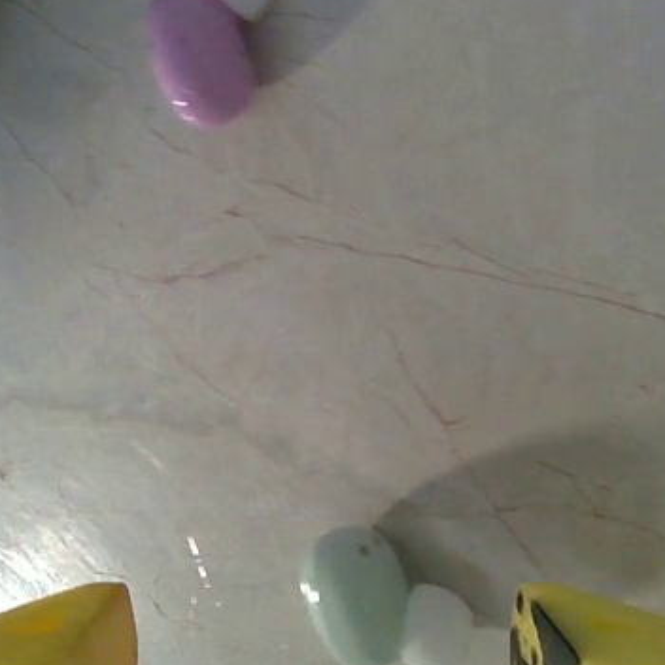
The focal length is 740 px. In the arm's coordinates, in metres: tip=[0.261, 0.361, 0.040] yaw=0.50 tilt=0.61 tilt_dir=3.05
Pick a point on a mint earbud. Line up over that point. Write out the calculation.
Mint earbud: pixel (358, 596)
Going straight down, the gripper lands at: (398, 555)
Gap right in the image ~ -0.004 m
Gap up in the image ~ -0.006 m
Image right, in the arm's axes = (cos(yaw), sin(yaw)) = (cos(0.50), sin(0.50)) = (0.878, 0.479)
Image up, in the arm's axes = (-sin(yaw), cos(yaw)) = (-0.479, 0.878)
Move = gap right * image right + gap up * image up = -0.004 * (0.878, 0.479) + (-0.006) * (-0.479, 0.878) = (-0.001, -0.007) m
Goal = tip + move = (0.261, 0.361) + (-0.001, -0.007) = (0.260, 0.354) m
Distance to move = sqrt((-0.001)**2 + (-0.007)**2) = 0.007 m
Already lined up (within 0.02 m)? 0.007 < 0.02, so yes
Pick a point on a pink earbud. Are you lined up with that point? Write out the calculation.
Pink earbud: pixel (201, 51)
Going straight down, the gripper lands at: (398, 555)
Gap right in the image ~ -0.027 m
Gap up in the image ~ 0.075 m
Image right, in the arm's axes = (cos(yaw), sin(yaw)) = (cos(0.50), sin(0.50)) = (0.878, 0.479)
Image up, in the arm's axes = (-sin(yaw), cos(yaw)) = (-0.479, 0.878)
Move = gap right * image right + gap up * image up = -0.027 * (0.878, 0.479) + 0.075 * (-0.479, 0.878) = (-0.060, 0.053) m
Goal = tip + move = (0.261, 0.361) + (-0.060, 0.053) = (0.201, 0.414) m
Distance to move = sqrt((-0.060)**2 + 0.053**2) = 0.080 m
Lined up (within 0.02 m)? 0.080 >= 0.02, so no
